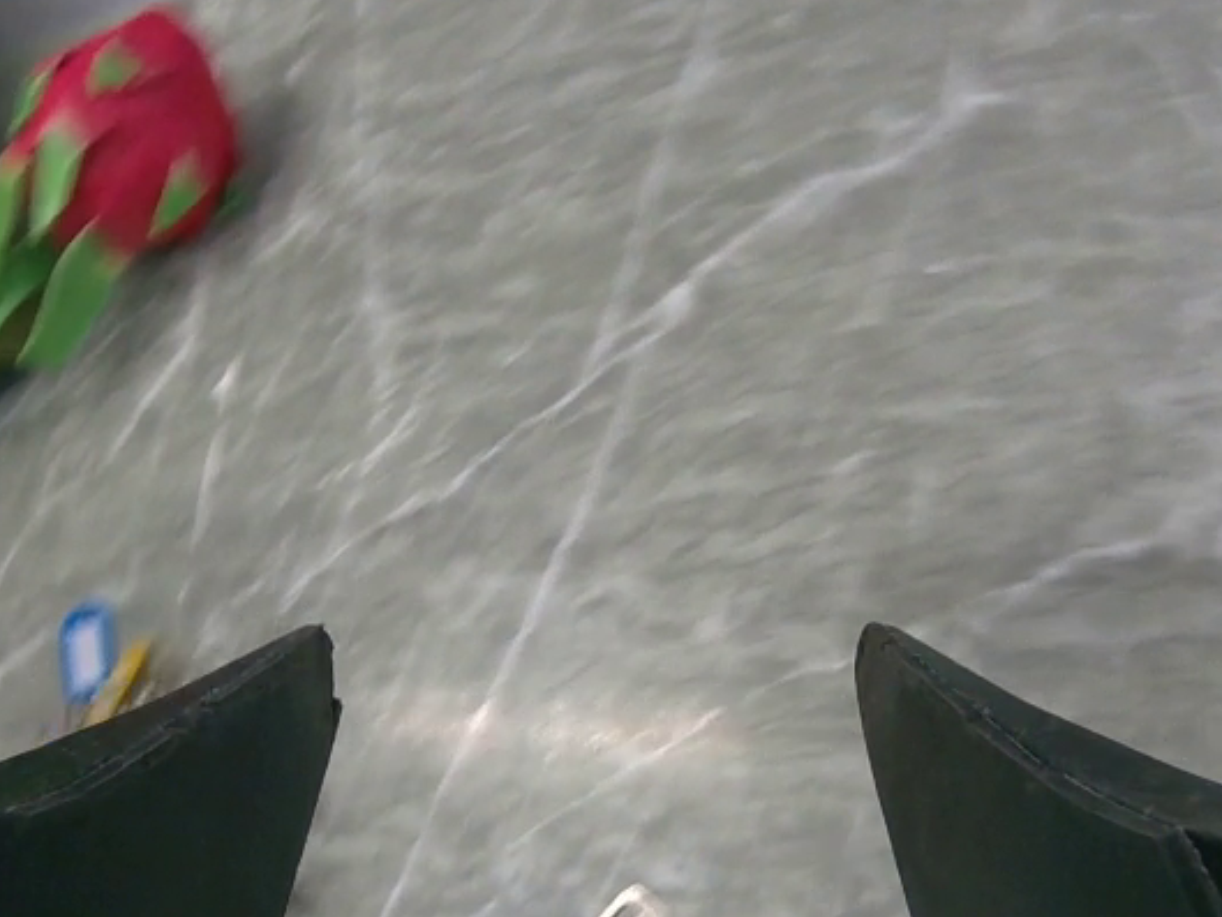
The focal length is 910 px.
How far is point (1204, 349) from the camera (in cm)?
30.2
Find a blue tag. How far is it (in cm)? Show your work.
Position in the image: (86, 636)
Endpoints: (88, 601), (88, 703)
Span in pixels = 703 − 601 = 102 px
Physical span ≈ 4.9 cm
Depth = focal length × physical span / span in pixels = 910 × 4.9 / 102 = 43.7 cm
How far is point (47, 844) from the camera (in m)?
0.076
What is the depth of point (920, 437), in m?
0.325
